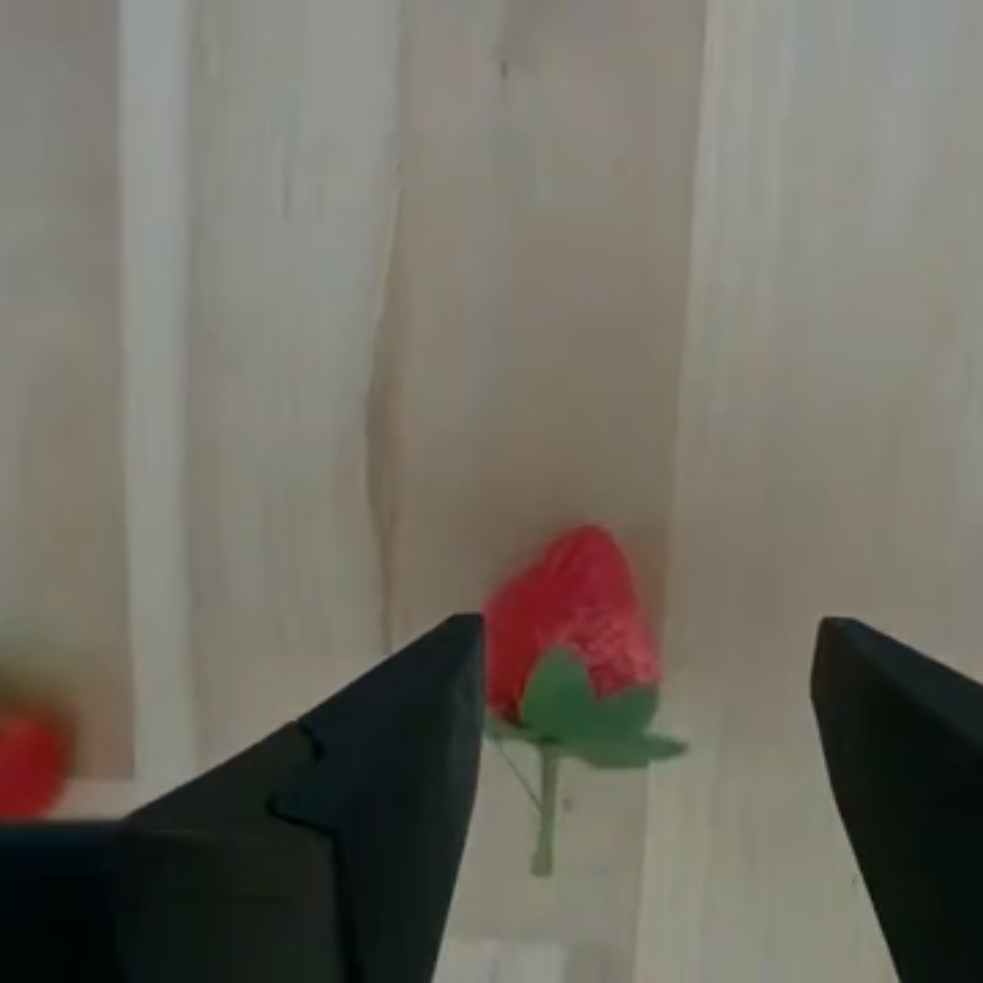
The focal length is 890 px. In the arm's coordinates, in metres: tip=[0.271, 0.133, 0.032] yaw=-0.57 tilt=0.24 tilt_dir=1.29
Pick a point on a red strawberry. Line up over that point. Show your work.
Red strawberry: at (569, 615)
Where the gripper would land: (653, 581)
Error right in the image ≈ -0.013 m
Error up in the image ≈ -0.002 m
Image right, in the arm's axes = (cos(yaw), sin(yaw)) = (cos(-0.57), sin(-0.57)) = (0.842, -0.540)
Image up, in the arm's axes = (-sin(yaw), cos(yaw)) = (0.540, 0.842)
Move = error right × image right + error up × image up = -0.013 × (0.842, -0.540) + (-0.002) × (0.540, 0.842) = (-0.012, 0.005) m
Target = tip + move = (0.271, 0.133) + (-0.012, 0.005) = (0.259, 0.138) m
Distance to move = √((-0.012)² + 0.005²) = 0.013 m
Lined up before moving (within 0.02 m)? 0.013 < 0.02, so yes
